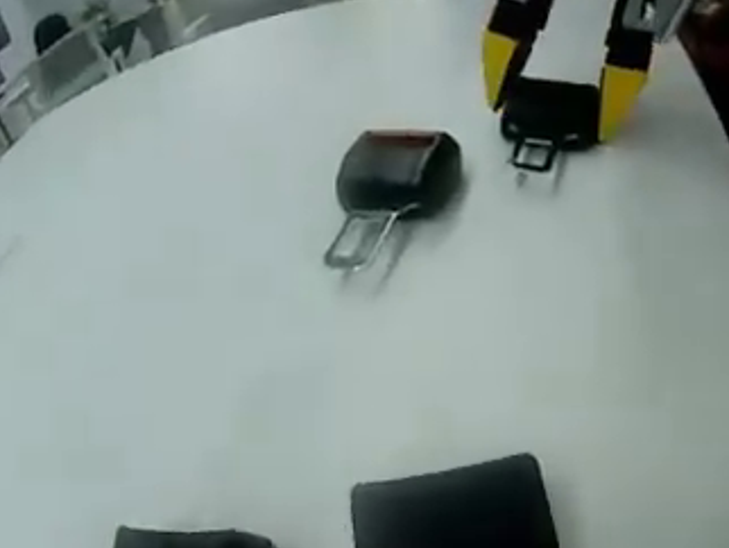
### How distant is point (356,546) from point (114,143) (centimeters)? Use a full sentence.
A straight line from point (114,143) to point (356,546) would be 44.2 centimeters long.

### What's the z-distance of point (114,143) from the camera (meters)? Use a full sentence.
From the viewpoint of this photo, point (114,143) is 0.414 meters away.

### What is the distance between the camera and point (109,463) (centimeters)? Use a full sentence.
The estimated depth of point (109,463) from the camera is 17.3 centimeters.

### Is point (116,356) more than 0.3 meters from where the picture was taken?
no

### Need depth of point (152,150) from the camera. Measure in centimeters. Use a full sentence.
Point (152,150) is at a depth of 36.4 centimeters.

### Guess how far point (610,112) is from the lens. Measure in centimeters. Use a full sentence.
From the lens, point (610,112) is about 22.1 centimeters away.

